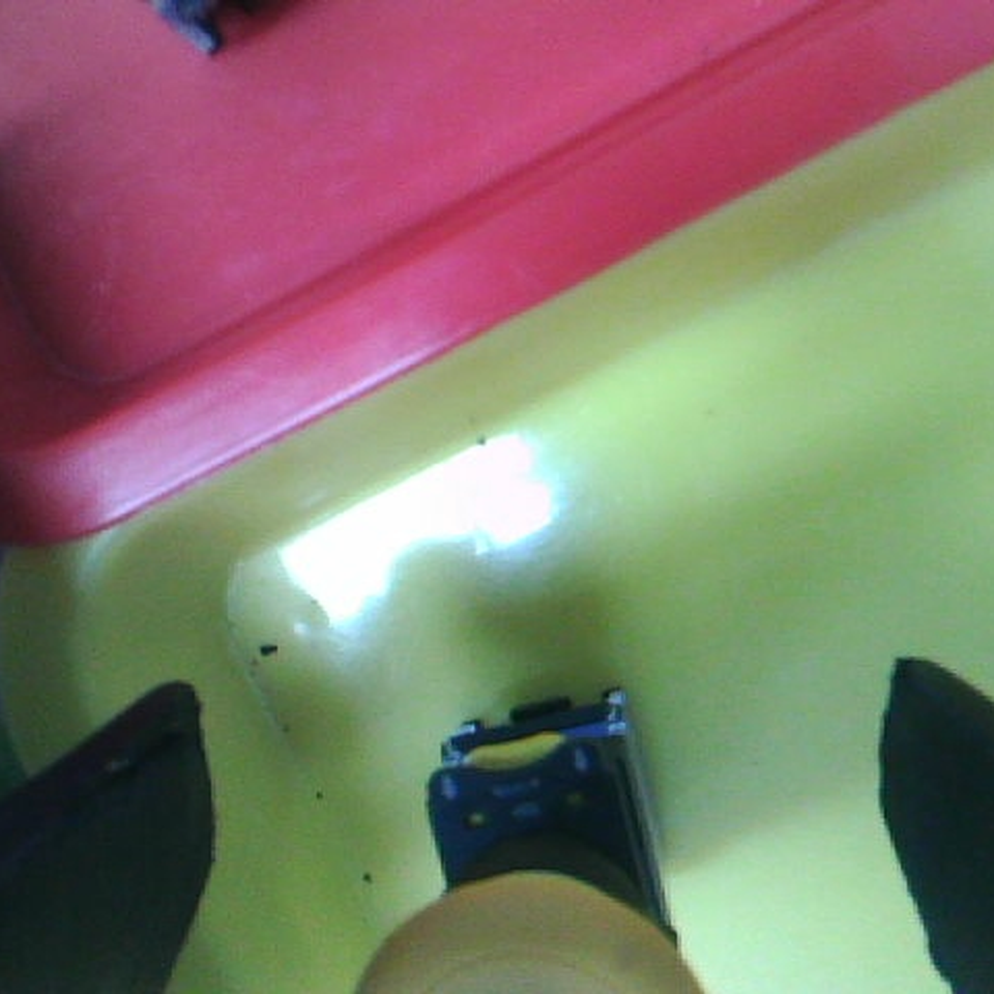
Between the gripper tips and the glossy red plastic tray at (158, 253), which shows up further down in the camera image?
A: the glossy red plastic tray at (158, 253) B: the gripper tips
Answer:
B
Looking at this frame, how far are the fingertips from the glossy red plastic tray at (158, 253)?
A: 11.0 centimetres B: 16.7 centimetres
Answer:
A
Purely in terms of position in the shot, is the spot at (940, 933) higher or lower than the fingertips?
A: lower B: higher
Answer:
A
